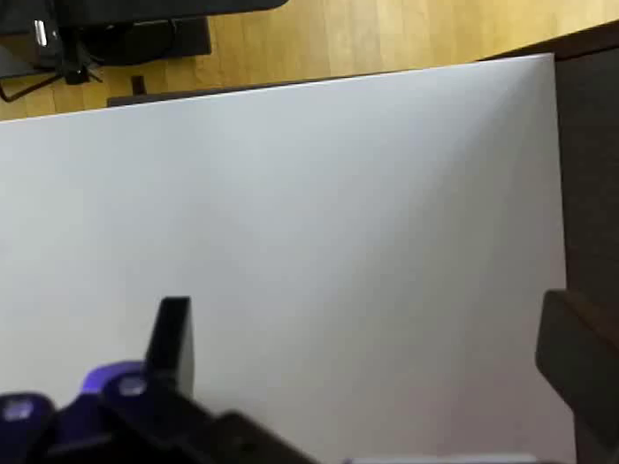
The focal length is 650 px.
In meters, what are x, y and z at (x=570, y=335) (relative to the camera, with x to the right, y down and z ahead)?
(0.058, 0.023, 0.151)

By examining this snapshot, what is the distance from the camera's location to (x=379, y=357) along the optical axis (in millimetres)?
577

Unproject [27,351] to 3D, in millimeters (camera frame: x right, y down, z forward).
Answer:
(-228, 97, 504)

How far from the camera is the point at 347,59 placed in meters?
1.536

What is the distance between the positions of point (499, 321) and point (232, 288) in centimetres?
24.4

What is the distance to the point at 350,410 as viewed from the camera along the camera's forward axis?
57.6 centimetres

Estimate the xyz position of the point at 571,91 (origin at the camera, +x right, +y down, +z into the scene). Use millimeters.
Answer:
(216, -117, 571)

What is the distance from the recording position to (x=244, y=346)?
54.6cm

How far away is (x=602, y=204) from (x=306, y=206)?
0.794ft

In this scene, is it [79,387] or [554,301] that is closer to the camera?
[554,301]

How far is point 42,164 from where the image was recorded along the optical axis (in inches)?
19.29

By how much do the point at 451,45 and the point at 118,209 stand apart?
1.279 m

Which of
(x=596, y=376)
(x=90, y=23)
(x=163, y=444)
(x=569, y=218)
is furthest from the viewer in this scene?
(x=569, y=218)

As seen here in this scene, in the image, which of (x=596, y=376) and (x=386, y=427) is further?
(x=386, y=427)

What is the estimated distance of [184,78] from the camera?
4.683ft

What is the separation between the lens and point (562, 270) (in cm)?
61.0

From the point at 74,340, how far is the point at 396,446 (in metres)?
0.301

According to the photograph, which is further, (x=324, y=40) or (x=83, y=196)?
(x=324, y=40)

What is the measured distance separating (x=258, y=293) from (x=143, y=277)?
0.097m

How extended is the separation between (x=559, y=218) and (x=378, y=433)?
0.819 feet

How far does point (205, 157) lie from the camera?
520 millimetres

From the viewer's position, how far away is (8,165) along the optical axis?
0.484 m

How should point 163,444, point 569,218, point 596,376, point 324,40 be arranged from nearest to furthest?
point 163,444 → point 596,376 → point 569,218 → point 324,40
